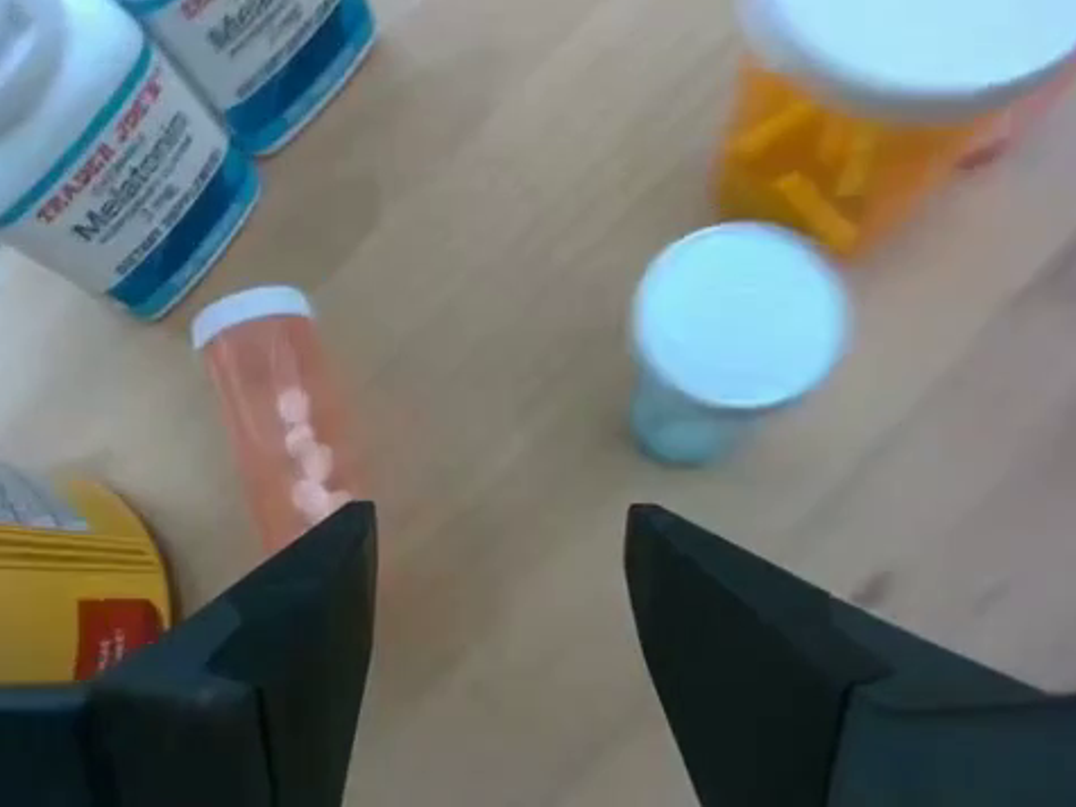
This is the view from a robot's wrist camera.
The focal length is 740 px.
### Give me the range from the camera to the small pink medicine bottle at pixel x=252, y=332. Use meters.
around 0.162 m

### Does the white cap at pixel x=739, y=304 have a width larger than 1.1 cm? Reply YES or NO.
YES

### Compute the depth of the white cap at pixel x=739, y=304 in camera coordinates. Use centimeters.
around 9.7 cm

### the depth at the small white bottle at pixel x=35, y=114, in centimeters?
around 13.1 cm

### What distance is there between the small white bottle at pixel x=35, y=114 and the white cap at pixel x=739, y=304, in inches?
around 4.9 in

